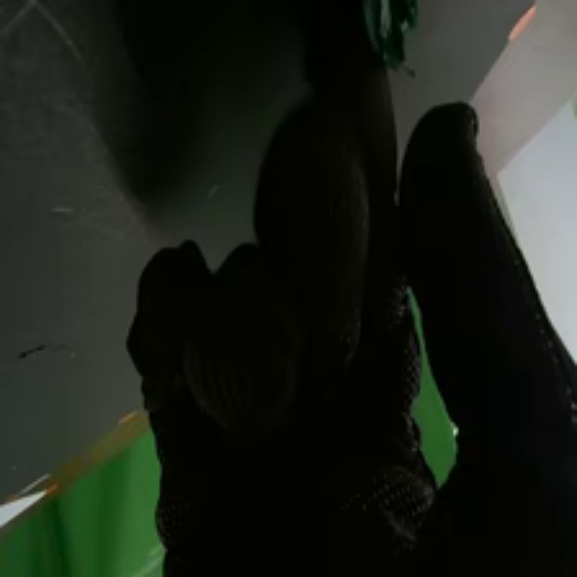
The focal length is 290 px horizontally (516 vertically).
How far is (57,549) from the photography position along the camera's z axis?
1143mm

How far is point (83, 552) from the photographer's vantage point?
115.5cm

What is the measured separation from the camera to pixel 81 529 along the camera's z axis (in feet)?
3.825

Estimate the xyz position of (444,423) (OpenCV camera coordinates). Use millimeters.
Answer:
(670, 338, 1267)

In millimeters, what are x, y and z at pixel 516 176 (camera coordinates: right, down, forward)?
(1615, -444, 2069)

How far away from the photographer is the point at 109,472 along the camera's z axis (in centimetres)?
121.2

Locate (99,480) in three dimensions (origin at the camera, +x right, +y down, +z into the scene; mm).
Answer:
(-801, 455, 1202)

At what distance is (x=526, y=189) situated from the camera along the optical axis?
205.7cm

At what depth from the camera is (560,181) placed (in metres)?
2.081

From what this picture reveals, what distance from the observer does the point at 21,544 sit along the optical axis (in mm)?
1128

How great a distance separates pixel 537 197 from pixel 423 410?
155.9 centimetres

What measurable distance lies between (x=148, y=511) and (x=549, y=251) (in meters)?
2.605

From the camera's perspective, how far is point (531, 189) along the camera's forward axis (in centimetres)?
205.9

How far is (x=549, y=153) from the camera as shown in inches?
83.15
